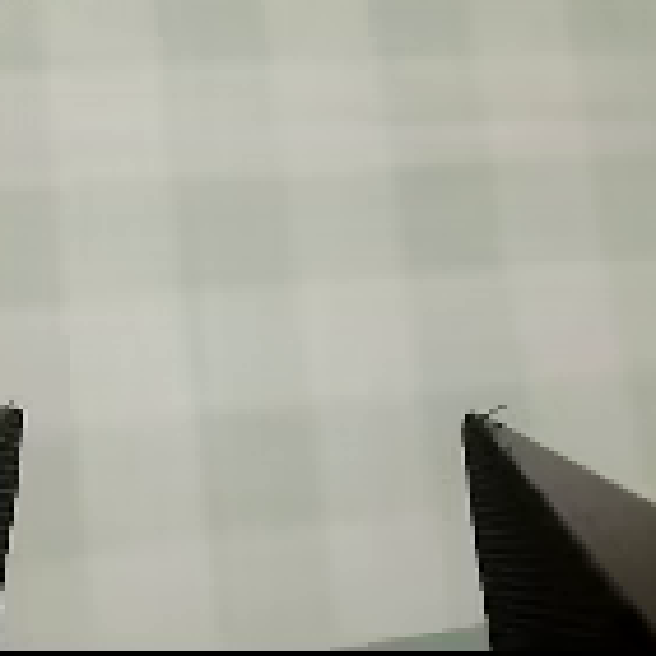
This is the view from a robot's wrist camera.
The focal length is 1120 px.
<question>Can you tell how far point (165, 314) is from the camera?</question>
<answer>Approximately 36.3 cm</answer>
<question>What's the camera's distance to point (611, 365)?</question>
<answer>Approximately 40.6 cm</answer>
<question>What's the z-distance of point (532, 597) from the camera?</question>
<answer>Approximately 10.4 cm</answer>
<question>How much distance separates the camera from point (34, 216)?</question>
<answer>Approximately 35.5 cm</answer>
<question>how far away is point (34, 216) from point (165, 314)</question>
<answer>Approximately 5.3 cm</answer>
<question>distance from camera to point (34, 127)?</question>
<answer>Approximately 35.7 cm</answer>
